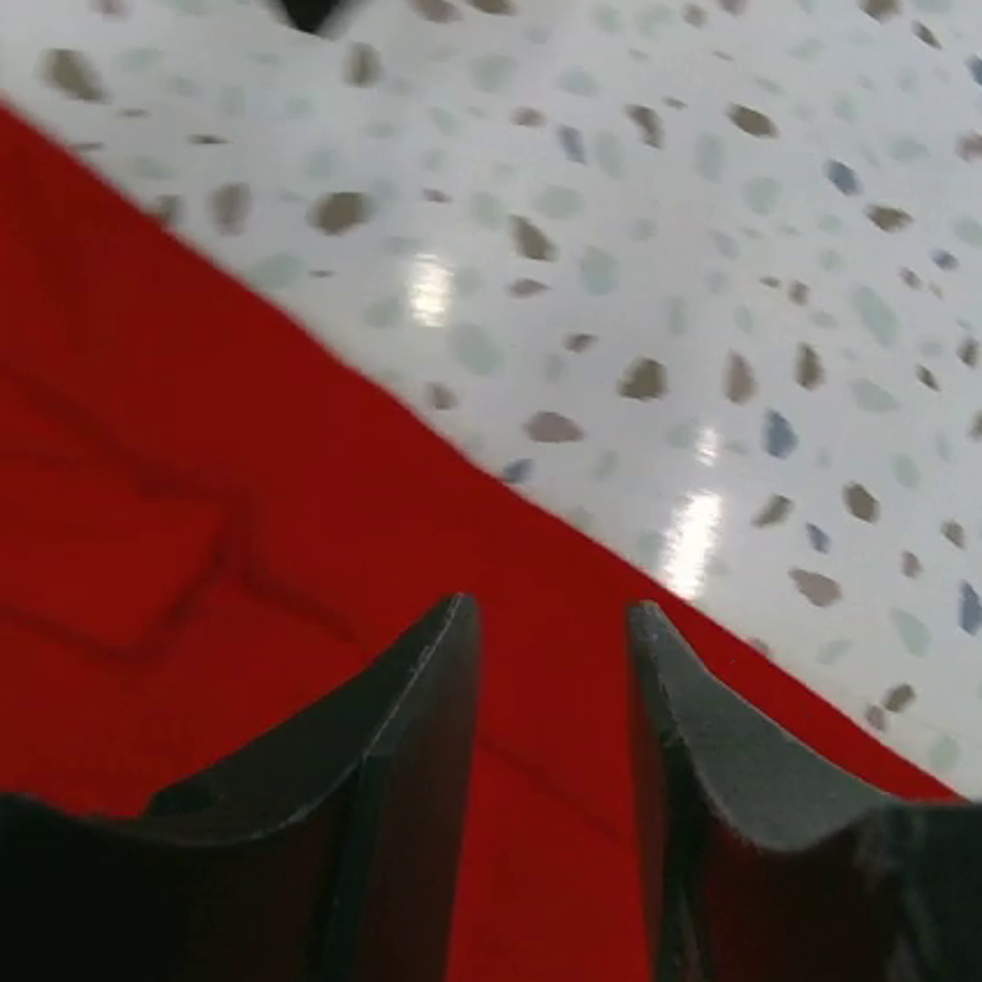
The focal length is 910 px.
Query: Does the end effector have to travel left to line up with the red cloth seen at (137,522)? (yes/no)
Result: yes
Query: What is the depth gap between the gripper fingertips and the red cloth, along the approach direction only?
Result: 0.098 meters
